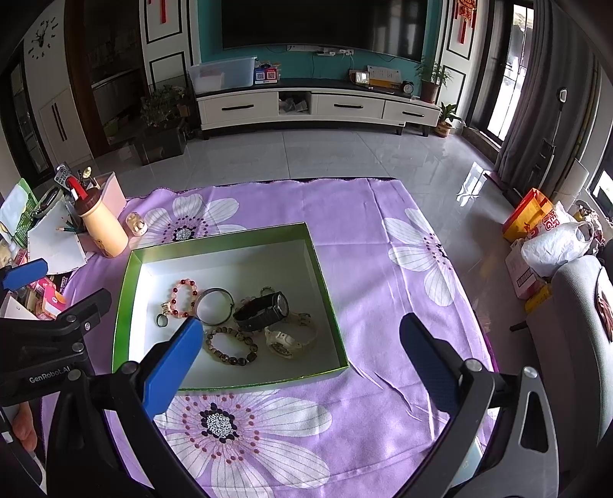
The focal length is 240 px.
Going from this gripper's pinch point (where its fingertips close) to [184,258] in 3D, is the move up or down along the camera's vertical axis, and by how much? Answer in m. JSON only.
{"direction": "up", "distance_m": 0.024}

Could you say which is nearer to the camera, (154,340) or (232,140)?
(154,340)

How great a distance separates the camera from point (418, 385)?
0.830 feet

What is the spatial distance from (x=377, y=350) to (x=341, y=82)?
1.994m

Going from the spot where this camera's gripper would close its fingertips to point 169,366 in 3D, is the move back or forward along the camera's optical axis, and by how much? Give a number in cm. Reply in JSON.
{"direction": "back", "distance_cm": 5.5}

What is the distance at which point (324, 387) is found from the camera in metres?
0.259

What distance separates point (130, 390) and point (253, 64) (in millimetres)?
1755

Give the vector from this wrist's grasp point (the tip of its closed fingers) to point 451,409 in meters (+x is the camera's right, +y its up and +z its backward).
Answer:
(0.049, -0.017, 0.076)

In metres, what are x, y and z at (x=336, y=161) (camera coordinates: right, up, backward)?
(0.220, 0.570, -1.436)

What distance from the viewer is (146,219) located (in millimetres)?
440

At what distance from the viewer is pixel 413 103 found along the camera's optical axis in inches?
60.99

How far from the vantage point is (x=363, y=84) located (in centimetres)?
156.1

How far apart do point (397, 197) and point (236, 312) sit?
422 millimetres

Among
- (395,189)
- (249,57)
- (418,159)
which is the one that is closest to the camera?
(395,189)

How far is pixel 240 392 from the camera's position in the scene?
0.765 feet

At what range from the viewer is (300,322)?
302 millimetres

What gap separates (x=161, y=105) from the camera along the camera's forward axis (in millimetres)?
1334

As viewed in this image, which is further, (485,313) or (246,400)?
(485,313)

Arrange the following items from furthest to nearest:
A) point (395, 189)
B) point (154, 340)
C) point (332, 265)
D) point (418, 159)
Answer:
point (418, 159) > point (395, 189) > point (332, 265) > point (154, 340)

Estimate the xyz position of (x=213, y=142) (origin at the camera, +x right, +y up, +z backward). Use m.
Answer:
(-0.688, 0.827, -1.594)

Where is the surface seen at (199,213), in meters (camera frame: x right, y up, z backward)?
(-0.212, 0.074, -0.450)

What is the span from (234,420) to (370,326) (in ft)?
0.733

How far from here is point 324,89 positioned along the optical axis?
1.435 m

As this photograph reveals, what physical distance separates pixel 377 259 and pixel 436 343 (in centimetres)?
32.1

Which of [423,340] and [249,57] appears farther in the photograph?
[249,57]

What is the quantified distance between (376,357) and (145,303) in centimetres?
35.6

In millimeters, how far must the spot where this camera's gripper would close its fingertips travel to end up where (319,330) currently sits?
183
